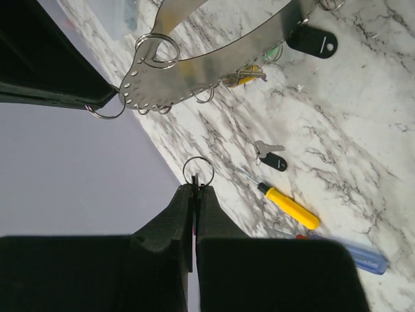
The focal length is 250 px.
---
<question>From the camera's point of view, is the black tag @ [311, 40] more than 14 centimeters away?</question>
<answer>yes</answer>
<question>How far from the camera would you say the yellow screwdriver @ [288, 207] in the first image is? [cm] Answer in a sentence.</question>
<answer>I'd say 36.0 centimeters.</answer>
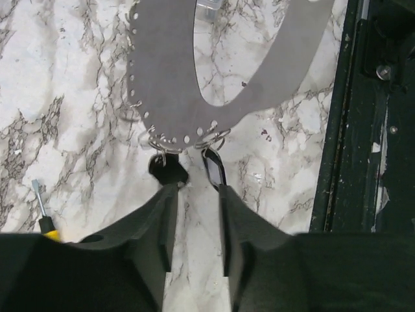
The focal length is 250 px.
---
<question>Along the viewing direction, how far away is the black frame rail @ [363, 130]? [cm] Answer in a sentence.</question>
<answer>The depth is 39.6 centimeters.</answer>
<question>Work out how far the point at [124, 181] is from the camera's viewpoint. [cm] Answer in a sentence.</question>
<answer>It's 33.1 centimeters away.</answer>
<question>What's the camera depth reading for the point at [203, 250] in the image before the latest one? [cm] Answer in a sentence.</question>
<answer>I'd estimate 3.3 centimeters.</answer>
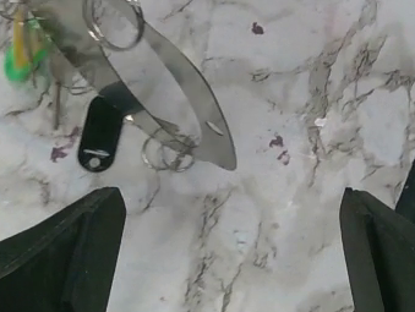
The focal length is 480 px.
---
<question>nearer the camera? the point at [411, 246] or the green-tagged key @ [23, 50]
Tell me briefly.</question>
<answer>Closer: the point at [411, 246]</answer>
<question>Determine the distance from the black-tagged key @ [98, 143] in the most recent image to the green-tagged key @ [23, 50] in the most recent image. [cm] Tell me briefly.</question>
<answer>Around 7.4 centimeters.</answer>
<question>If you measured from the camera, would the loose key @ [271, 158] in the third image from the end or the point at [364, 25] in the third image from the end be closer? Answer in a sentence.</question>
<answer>The point at [364, 25] in the third image from the end is closest.</answer>
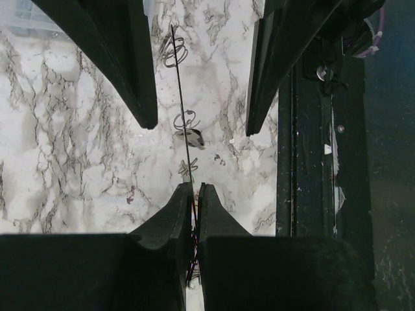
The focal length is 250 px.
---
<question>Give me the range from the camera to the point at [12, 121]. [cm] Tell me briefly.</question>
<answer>Somewhere near 33.9 centimeters.</answer>
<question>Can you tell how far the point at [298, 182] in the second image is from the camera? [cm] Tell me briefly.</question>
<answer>About 36.2 centimeters.</answer>
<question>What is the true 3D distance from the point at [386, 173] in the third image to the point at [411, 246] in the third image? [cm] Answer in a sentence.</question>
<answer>That's roughly 24.3 centimeters.</answer>
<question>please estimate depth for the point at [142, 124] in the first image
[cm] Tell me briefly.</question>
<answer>71.6 centimeters, roughly.</answer>
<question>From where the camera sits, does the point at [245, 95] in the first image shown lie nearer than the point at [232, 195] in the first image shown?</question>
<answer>yes</answer>
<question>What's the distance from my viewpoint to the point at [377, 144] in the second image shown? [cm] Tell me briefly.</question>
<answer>39.2 centimeters, roughly.</answer>
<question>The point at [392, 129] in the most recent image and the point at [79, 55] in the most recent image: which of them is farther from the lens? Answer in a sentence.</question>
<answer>It's the point at [392, 129] in the most recent image.</answer>
